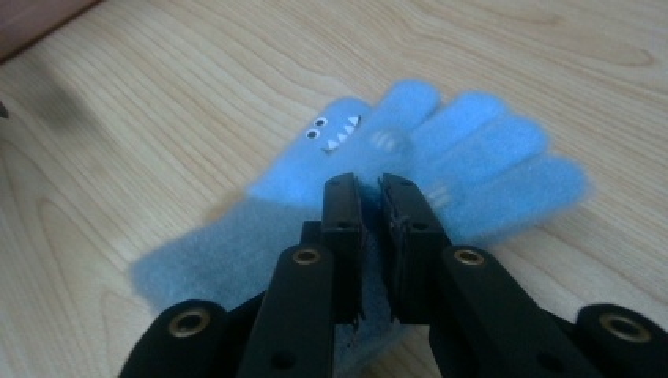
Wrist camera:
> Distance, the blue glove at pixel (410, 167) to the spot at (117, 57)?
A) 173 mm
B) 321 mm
A) 173 mm
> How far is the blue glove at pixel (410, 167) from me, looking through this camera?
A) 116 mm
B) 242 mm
A) 116 mm
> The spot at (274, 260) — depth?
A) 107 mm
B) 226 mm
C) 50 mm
A) 107 mm
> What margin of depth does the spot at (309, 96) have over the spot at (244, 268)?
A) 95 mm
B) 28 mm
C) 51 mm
C) 51 mm
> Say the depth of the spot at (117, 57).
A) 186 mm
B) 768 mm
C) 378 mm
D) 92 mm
A) 186 mm
